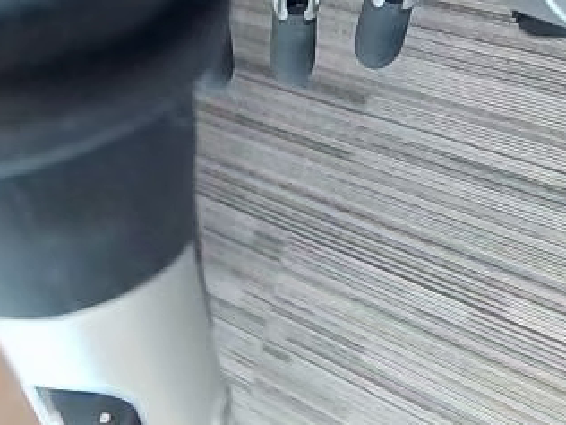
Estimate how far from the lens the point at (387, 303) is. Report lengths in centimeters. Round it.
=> 68 cm
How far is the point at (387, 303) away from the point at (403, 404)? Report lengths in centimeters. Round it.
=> 13 cm
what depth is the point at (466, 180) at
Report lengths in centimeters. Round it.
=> 59 cm
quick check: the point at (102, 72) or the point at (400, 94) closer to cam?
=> the point at (102, 72)
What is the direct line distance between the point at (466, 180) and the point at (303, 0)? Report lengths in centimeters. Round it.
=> 47 cm
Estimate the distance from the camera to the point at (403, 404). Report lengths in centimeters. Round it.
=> 70 cm
